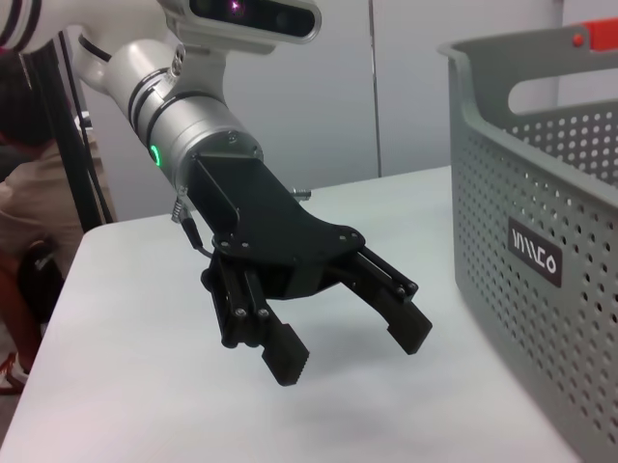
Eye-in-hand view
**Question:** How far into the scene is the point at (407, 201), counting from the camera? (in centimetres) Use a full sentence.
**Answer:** The depth of the point at (407, 201) is 67.0 centimetres.

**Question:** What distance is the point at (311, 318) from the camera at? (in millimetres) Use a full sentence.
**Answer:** The z-distance from the camera to the point at (311, 318) is 471 millimetres.

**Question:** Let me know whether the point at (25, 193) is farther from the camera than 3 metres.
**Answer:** No.

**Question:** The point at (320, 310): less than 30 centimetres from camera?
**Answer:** No.

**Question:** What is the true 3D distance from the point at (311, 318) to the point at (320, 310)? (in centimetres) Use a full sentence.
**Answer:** Going straight from the point at (311, 318) to the point at (320, 310) covers 1.4 centimetres.

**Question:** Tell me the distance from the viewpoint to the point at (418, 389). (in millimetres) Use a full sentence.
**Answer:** The camera sees the point at (418, 389) at a depth of 384 millimetres.

